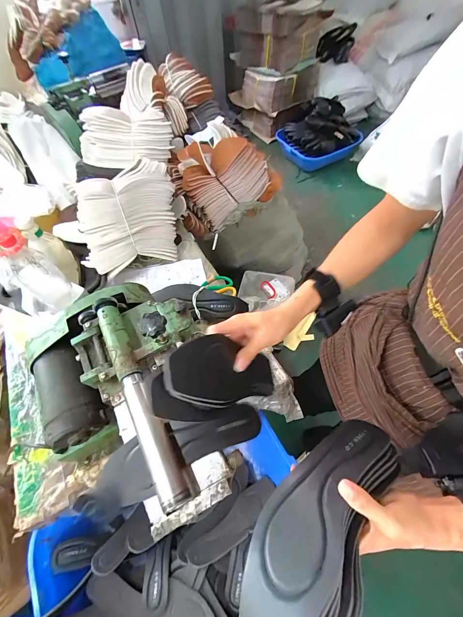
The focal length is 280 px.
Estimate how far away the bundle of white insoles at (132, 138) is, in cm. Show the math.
Opposite edges: (80, 136), (172, 139)
Real size ≈ 28.0 cm
Size in the image = √((172 − 80)² + (139 − 136)²) = 92 px
Depth = focal length × real size / size in the image = 280 × 28.0 / 92 = 85.2 cm
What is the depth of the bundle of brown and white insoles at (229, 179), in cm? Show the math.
Opposite edges: (189, 204), (264, 155)
Real size ≈ 30.2 cm
Size in the image = √((264 − 189)² + (204 − 155)²) = 90 px
Depth = focal length × real size / size in the image = 280 × 30.2 / 90 = 94.0 cm
